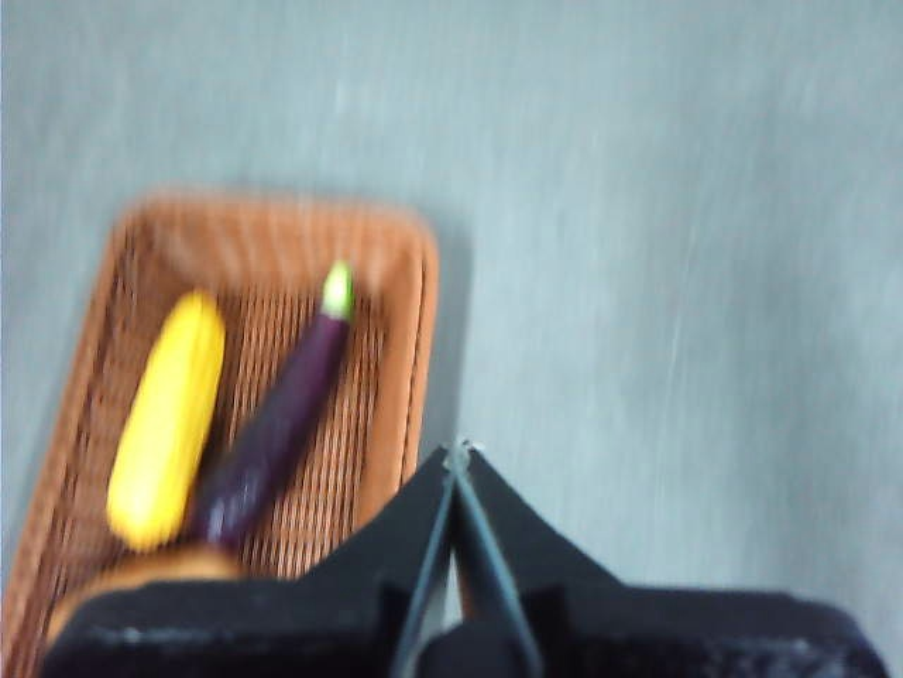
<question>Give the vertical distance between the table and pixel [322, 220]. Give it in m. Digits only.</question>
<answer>0.067</answer>
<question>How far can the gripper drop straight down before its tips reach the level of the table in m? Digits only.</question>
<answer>0.269</answer>
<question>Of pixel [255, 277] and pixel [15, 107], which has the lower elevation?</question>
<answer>pixel [15, 107]</answer>
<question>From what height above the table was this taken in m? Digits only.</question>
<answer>0.404</answer>
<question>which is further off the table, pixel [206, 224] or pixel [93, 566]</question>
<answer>pixel [206, 224]</answer>
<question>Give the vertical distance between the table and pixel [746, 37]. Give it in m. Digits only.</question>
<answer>0.000</answer>
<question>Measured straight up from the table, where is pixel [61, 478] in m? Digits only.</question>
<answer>0.069</answer>
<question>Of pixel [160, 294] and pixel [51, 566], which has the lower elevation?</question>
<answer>pixel [160, 294]</answer>
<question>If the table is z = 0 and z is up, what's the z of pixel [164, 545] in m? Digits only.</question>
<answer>0.032</answer>
